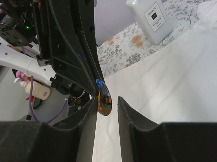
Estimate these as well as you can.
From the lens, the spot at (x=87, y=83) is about 0.158 m away.
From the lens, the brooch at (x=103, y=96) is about 0.144 m away.
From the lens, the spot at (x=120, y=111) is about 0.107 m away.
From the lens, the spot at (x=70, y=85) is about 0.494 m away.
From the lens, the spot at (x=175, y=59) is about 0.362 m away.
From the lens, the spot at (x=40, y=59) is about 0.183 m away.
